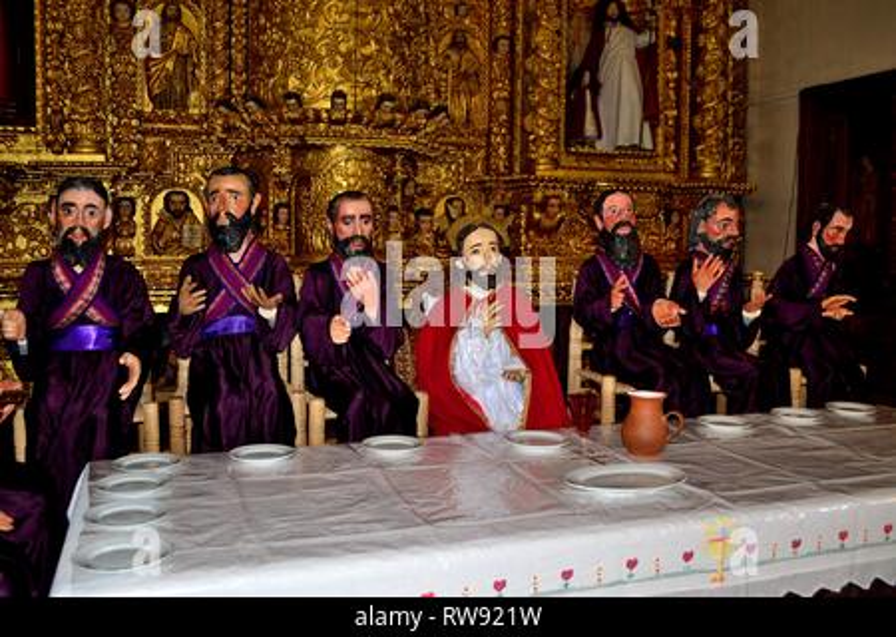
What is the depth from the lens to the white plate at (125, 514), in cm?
203.5
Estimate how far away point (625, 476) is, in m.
2.31
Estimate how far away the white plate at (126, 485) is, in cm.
227.0
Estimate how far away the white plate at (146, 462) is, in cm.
247.5
